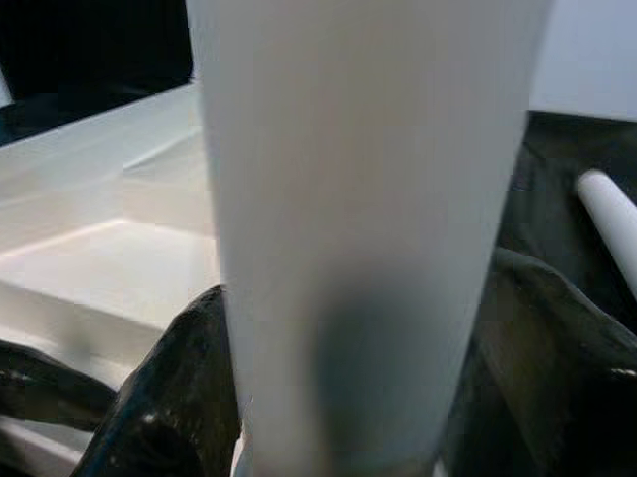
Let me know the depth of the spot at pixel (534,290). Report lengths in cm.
6.9 cm
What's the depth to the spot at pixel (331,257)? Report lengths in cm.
5.3 cm
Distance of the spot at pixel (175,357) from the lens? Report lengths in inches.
2.5 in
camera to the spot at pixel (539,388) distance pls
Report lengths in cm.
6.5 cm
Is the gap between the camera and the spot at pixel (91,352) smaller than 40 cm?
yep
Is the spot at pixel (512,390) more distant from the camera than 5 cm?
yep
